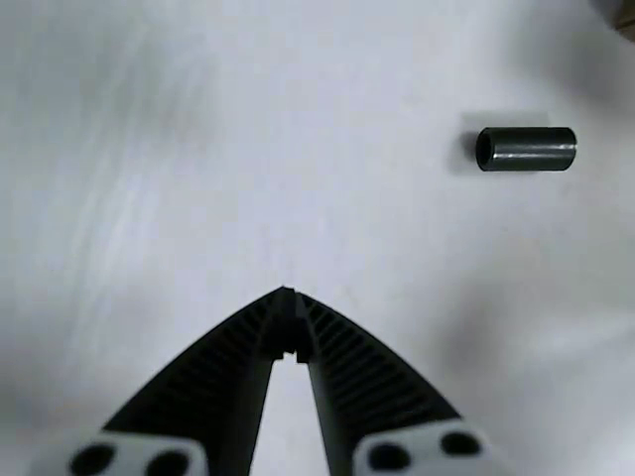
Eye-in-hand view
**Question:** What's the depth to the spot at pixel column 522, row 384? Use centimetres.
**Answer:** About 21.4 centimetres.

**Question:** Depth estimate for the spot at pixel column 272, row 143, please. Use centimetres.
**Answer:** About 18.6 centimetres.

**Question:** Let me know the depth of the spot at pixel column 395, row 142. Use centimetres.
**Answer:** About 18.9 centimetres.

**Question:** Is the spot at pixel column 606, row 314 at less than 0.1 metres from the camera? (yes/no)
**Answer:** No.

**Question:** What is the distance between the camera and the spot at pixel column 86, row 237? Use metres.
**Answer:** About 0.189 metres.

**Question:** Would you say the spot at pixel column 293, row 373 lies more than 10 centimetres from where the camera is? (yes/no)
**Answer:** Yes.

